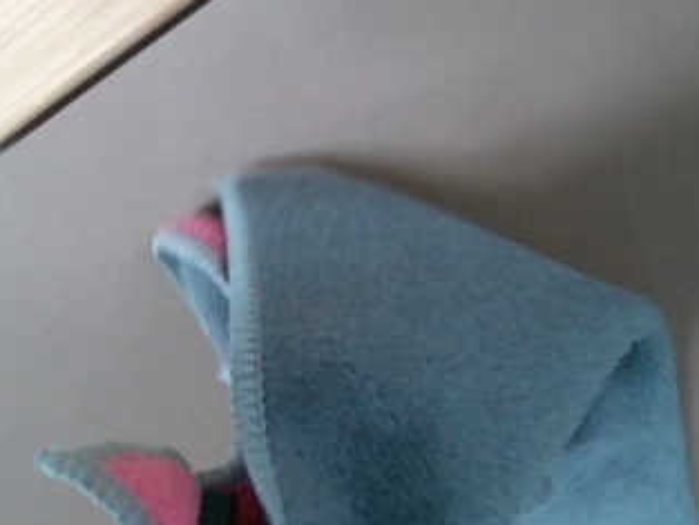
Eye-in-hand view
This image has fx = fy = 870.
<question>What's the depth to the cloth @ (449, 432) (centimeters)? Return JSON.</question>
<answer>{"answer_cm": 18.1}</answer>
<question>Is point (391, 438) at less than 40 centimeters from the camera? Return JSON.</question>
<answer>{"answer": true}</answer>
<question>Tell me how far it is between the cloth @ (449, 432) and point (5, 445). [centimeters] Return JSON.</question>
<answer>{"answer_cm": 16.8}</answer>
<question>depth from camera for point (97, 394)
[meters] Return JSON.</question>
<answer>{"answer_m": 0.266}</answer>
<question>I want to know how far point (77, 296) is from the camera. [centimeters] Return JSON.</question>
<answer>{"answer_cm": 25.3}</answer>
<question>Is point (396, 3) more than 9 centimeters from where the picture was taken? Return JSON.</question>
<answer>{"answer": true}</answer>
